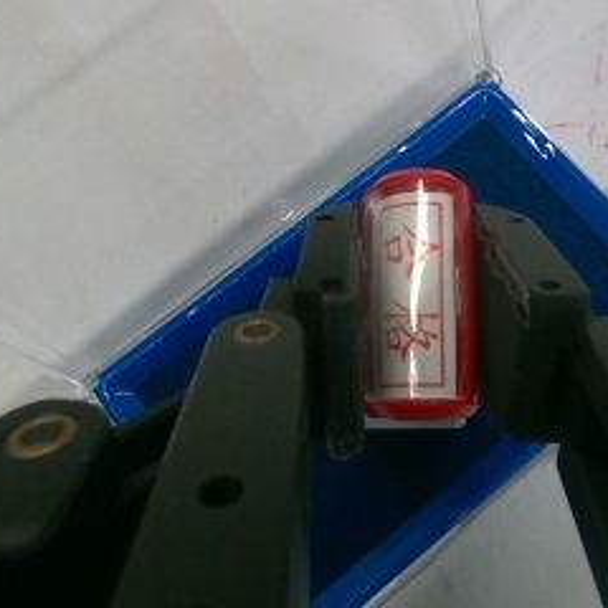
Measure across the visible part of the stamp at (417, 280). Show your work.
Actual size: about 4.7 cm
Endpoints: (416, 170), (420, 421)
Size in pixels = sqrt((420 - 416)^2 + (421 - 170)^2) = 251 px
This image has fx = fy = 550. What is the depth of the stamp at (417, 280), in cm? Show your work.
Depth = focal length * actual size / size in pixels = 550 * 4.7 / 251 = 10.3 cm
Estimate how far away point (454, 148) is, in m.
0.148
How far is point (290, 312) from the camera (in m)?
0.089
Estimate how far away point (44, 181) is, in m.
0.167
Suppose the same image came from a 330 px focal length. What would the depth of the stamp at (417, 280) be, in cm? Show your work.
Depth = focal length * actual size / size in pixels = 330 * 4.7 / 251 = 6.2 cm
